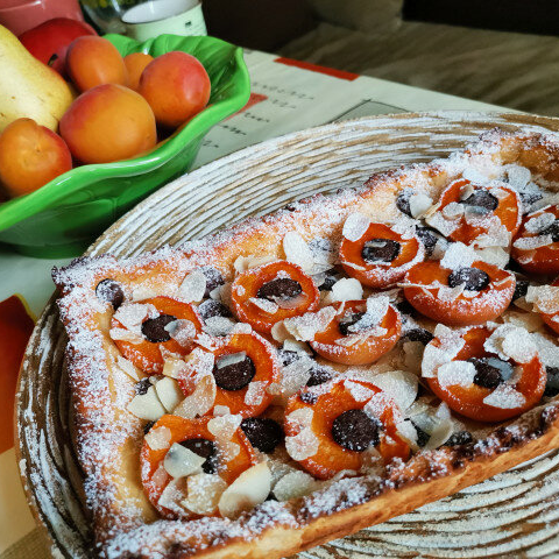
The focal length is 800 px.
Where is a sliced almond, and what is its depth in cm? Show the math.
Pixel: (246, 492)
Edge pixels: (221, 514), (268, 469)
Span in the image = √((268 − 221)² + (514 − 469)²) = 65 px
Real span ≈ 2.2 cm
Depth = focal length × real span / span in the image = 800 × 2.2 / 65 = 27.1 cm
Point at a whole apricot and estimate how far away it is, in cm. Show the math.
Pixel: (108, 125)
Edge pixels: (59, 131), (154, 119)
Span in the image = √((154 − 59)² + (131 − 119)²) = 96 px
Real span ≈ 4.5 cm
Depth = focal length × real span / span in the image = 800 × 4.5 / 96 = 37.5 cm
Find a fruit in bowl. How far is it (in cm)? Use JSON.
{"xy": [6, 80], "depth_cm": 38.7}
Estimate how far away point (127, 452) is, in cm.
29.4
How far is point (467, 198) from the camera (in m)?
0.354
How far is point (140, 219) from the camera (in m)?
0.382
